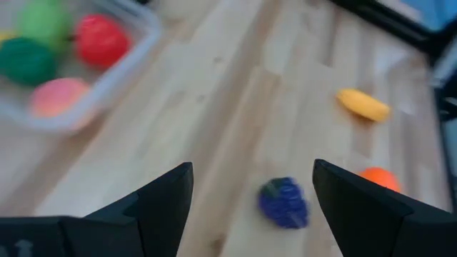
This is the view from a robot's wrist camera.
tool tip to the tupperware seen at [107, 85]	6.8 inches
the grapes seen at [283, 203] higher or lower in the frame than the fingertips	Lower
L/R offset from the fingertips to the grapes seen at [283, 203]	Right by 1.7 inches
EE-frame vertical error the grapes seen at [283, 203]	Down by 3.7 inches
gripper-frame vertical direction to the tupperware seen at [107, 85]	Up
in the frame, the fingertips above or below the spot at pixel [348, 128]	Below
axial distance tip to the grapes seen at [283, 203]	3.9 inches
